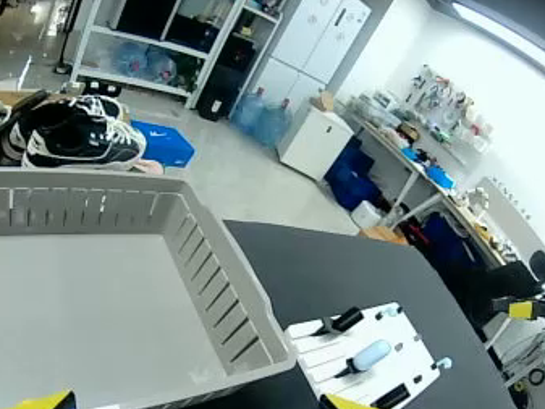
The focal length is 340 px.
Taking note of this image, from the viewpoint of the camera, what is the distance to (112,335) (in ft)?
0.867

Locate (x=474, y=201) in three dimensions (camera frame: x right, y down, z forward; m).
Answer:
(1.942, -0.127, 2.863)

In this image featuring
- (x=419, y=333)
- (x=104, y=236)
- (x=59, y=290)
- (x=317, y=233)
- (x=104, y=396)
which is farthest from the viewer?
(x=317, y=233)

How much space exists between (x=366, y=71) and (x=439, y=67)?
87.7 cm

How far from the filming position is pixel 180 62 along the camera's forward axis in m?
2.991

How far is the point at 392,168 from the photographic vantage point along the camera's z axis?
3415 mm

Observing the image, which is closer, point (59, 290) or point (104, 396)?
point (104, 396)

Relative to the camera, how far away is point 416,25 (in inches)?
137.29

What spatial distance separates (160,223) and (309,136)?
271.9 cm

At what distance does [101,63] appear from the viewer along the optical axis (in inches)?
104.62

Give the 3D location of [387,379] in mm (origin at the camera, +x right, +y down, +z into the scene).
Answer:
(168, 226, 406)

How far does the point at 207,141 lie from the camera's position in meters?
2.778

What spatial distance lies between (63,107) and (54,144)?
4.08 inches

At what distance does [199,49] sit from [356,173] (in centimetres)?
183.5

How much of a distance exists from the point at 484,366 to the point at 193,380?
0.741 metres

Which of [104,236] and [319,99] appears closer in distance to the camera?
[104,236]

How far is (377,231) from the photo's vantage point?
263.9 centimetres

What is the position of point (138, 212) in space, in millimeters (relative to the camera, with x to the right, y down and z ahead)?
(-152, 6, 369)

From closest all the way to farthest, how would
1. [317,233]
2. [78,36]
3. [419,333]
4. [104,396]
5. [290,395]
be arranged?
[104,396]
[290,395]
[419,333]
[317,233]
[78,36]

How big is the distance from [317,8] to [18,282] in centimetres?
351.1

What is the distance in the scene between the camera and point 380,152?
11.616 feet

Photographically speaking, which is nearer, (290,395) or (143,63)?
(290,395)

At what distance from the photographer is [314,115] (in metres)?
2.905
